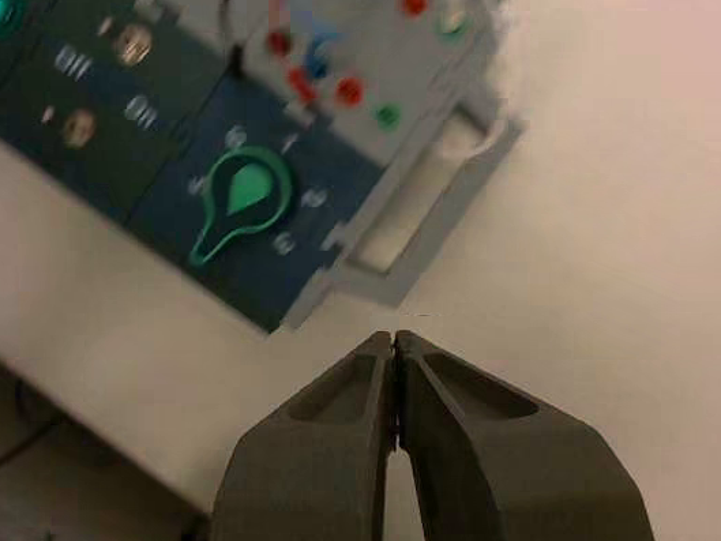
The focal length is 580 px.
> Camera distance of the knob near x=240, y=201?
287 mm, roughly.
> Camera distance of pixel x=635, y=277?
382 mm, roughly.
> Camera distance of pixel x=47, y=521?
526 mm, roughly.
